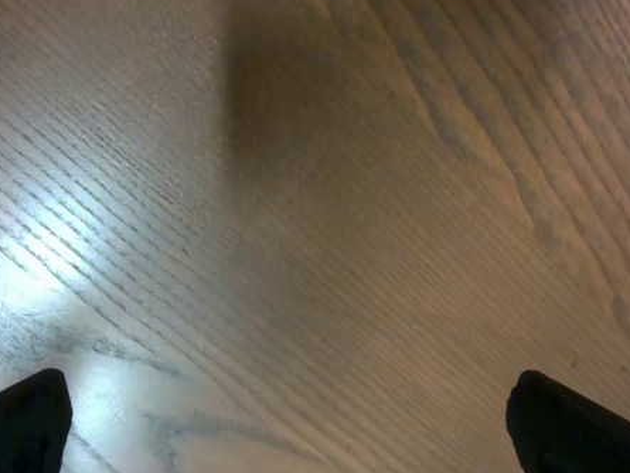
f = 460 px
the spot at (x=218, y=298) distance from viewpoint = 23.4 centimetres.
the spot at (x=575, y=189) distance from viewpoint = 26.6 centimetres.
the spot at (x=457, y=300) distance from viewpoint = 26.9 centimetres.
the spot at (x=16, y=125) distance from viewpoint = 19.1 centimetres.
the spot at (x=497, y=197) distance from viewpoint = 25.6 centimetres.
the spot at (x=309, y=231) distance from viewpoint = 23.6 centimetres.
